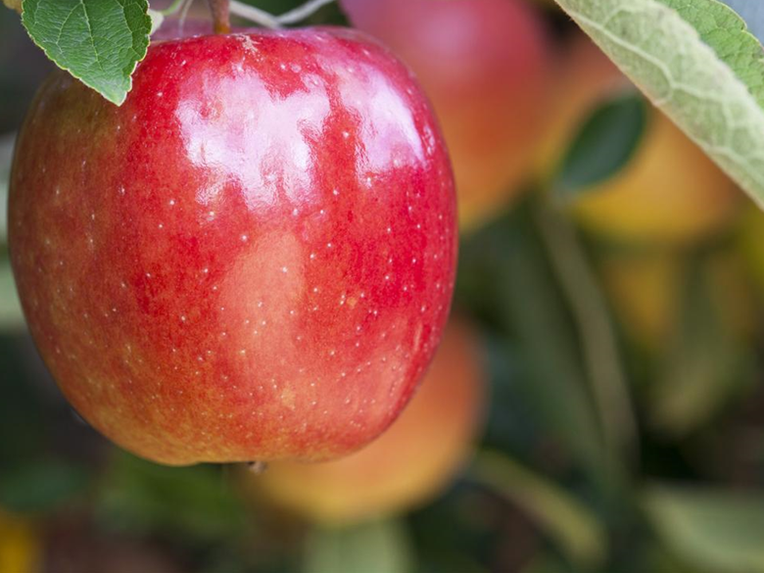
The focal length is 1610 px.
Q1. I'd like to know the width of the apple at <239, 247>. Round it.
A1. Around 8 cm.

